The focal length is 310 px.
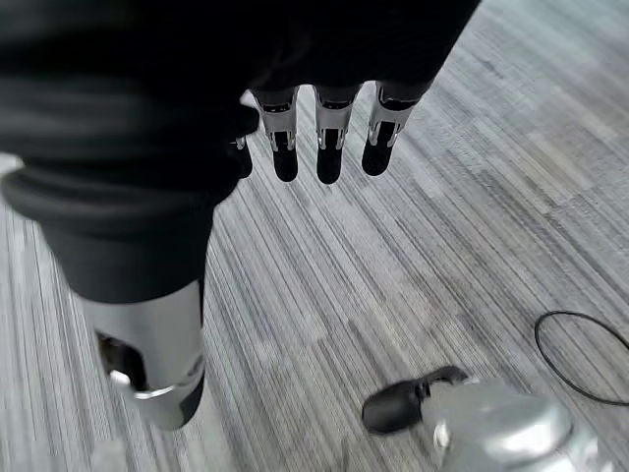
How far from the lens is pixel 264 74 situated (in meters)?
0.073

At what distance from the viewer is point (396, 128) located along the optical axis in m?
0.151

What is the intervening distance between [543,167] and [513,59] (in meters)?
0.271

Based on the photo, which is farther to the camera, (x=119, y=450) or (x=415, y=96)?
(x=119, y=450)

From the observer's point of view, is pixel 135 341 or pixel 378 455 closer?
pixel 135 341

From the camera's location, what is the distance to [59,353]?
0.674 metres

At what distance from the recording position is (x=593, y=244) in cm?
53.8

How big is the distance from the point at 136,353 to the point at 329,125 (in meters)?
0.131

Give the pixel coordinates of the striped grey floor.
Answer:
[413,275]

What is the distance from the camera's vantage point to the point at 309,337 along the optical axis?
0.581 metres

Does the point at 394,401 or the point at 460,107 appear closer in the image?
the point at 394,401

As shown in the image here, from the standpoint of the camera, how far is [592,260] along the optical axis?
53.2cm

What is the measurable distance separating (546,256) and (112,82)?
68.5 centimetres

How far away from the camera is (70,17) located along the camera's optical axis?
1.63 inches

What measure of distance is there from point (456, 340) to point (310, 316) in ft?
0.850

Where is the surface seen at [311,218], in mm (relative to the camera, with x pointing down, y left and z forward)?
(-69, -23, 659)

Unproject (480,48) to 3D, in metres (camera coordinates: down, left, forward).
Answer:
(-0.459, -0.407, 0.704)

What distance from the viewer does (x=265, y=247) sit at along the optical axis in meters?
0.657
